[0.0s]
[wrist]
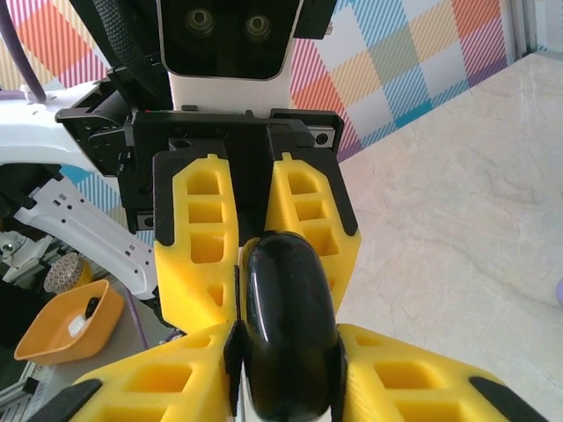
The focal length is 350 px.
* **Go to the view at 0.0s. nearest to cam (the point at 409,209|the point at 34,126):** point at 34,126
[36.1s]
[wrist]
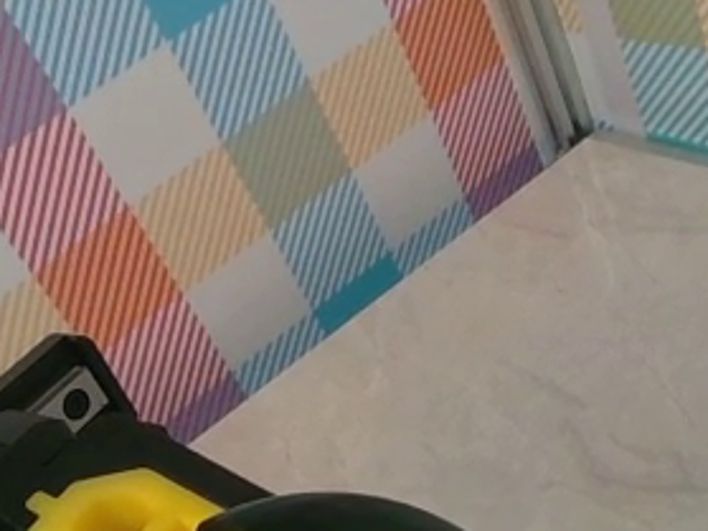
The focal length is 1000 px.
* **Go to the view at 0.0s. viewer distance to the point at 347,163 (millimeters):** 725
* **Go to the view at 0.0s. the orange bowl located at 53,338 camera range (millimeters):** 803
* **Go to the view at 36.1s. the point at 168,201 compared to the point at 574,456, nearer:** point at 574,456
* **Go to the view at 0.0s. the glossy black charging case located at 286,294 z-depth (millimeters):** 76
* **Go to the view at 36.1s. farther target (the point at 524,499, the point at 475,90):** point at 475,90
